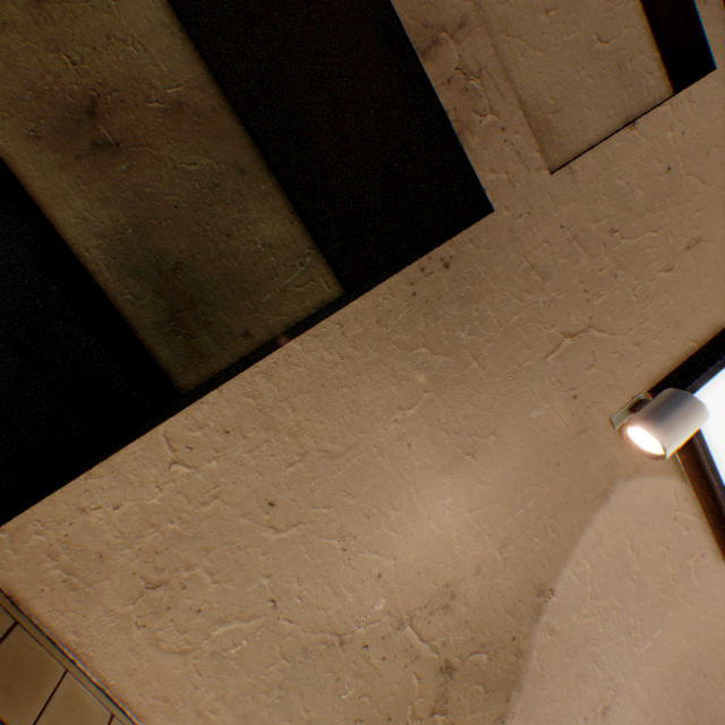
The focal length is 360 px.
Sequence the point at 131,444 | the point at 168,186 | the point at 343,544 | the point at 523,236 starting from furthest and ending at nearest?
the point at 168,186, the point at 523,236, the point at 343,544, the point at 131,444

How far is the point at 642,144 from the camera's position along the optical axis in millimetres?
2498

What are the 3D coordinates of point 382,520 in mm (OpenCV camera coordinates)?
(121, 966, 2217)

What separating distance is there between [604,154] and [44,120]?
720cm

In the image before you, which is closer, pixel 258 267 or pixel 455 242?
pixel 455 242

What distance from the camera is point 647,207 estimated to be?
255cm

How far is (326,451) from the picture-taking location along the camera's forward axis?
2098mm

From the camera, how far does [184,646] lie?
6.49 ft

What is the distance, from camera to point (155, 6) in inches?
217

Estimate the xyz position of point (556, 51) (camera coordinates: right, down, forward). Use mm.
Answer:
(1392, -2228, 2598)

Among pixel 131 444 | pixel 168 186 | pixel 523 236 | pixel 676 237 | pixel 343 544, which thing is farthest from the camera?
pixel 168 186

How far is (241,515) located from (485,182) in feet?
7.95

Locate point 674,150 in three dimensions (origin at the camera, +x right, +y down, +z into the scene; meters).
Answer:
(2.21, -1.51, 2.57)

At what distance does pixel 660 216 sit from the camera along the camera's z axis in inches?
102

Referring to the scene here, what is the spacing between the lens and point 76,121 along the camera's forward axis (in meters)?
5.38

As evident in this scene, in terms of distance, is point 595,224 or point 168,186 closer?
point 595,224

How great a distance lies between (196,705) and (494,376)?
2560mm

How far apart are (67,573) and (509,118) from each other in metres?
3.52

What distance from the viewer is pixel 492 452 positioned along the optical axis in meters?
2.38

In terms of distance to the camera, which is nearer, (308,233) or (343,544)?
(343,544)

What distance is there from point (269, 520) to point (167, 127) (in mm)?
6365

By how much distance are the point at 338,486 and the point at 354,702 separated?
140 centimetres

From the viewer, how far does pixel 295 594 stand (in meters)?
2.11
